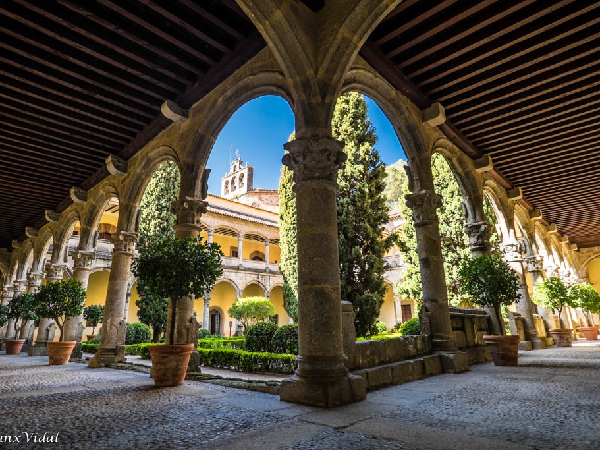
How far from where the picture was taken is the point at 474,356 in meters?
6.13

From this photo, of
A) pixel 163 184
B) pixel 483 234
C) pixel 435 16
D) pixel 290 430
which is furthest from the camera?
pixel 163 184

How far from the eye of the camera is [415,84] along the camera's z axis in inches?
225

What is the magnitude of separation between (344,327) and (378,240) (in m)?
6.50

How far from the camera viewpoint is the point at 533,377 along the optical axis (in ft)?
14.4

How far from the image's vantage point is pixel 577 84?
5623 mm

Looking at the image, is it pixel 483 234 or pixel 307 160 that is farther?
pixel 483 234

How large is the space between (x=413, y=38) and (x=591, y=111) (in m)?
3.92

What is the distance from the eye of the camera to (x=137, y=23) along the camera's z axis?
4.37m

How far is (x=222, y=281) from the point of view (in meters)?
20.1

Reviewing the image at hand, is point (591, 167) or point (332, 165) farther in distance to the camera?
point (591, 167)

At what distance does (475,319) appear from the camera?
656 centimetres

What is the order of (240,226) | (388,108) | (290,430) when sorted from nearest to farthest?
(290,430), (388,108), (240,226)

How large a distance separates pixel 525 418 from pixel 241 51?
5139 millimetres

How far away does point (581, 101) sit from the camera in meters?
6.04

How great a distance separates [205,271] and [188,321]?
1.33 m

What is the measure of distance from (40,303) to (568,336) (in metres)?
12.7

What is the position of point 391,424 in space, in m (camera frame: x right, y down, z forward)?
(0.64, 1.39, 2.47)

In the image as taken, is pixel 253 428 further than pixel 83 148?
No

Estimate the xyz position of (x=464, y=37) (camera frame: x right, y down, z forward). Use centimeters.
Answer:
(221, -251, 477)

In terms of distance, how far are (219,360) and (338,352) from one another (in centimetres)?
473

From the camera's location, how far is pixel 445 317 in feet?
17.3

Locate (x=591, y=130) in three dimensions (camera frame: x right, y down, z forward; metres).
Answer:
(5.64, -1.82, 6.83)
